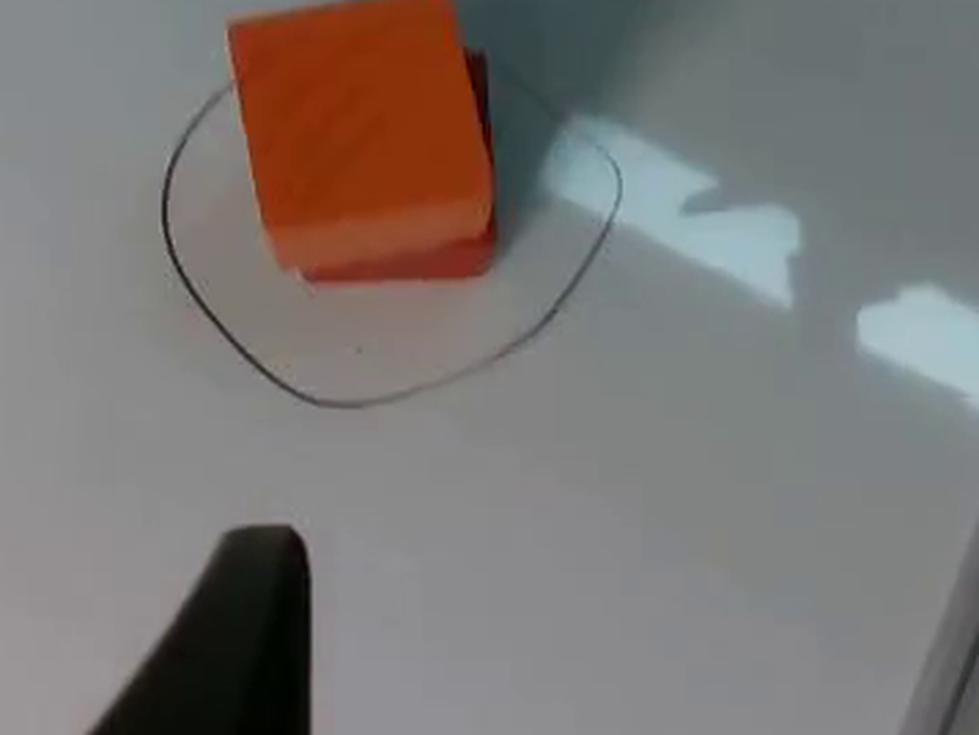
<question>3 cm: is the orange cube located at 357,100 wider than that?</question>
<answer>Yes</answer>
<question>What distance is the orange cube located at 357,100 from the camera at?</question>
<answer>It's 35.5 cm away.</answer>
